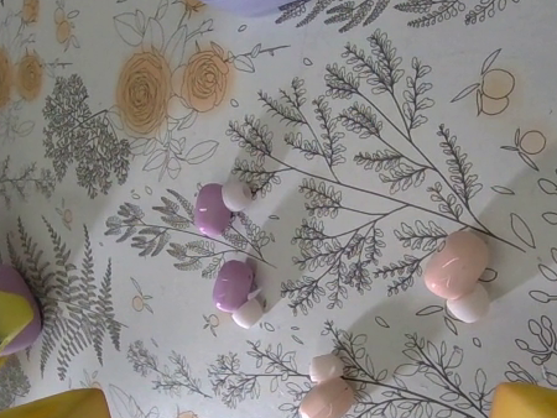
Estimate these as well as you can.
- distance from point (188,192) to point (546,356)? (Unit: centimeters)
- 15.5 cm
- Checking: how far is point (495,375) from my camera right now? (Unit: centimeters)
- 14.5 cm
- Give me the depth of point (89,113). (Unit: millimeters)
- 263 mm
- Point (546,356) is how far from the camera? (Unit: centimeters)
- 13.7 cm
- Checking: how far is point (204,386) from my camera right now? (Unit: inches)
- 8.7 in
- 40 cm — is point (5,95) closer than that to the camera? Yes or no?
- yes
